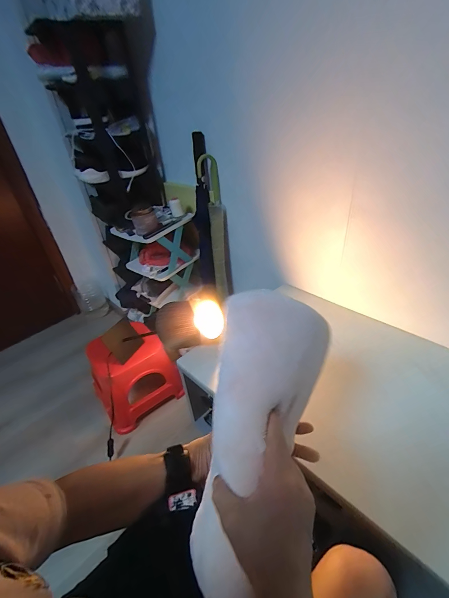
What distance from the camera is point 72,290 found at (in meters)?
1.542

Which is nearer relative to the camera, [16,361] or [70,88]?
[70,88]

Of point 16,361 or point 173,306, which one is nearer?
point 173,306

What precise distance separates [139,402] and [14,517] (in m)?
0.844

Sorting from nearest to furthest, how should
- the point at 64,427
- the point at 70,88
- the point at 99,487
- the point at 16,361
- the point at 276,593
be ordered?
the point at 276,593 < the point at 99,487 < the point at 70,88 < the point at 64,427 < the point at 16,361

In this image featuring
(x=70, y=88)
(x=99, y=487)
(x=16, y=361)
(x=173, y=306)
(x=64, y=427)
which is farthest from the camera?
(x=16, y=361)

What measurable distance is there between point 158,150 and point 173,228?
356 millimetres

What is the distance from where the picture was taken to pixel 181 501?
15.50 inches

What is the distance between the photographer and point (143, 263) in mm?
1189

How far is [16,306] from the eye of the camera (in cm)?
160.1

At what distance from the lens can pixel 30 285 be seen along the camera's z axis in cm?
157.0

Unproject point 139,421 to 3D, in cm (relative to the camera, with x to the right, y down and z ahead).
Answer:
(-32.1, 46.5, 110.9)

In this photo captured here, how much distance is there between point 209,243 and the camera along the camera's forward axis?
1.166m

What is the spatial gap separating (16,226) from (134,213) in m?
0.838

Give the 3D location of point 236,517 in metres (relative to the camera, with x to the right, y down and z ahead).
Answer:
(0.011, 0.204, 0.272)

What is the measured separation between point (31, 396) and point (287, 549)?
4.319 ft

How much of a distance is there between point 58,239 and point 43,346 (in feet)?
1.780

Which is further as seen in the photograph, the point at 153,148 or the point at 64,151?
the point at 153,148

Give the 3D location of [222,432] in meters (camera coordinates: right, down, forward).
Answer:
(-0.003, 0.156, 0.339)

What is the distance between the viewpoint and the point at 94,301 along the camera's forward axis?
1613 mm

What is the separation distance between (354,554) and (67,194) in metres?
1.391

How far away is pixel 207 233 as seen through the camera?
1.149m

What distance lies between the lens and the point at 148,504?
396mm
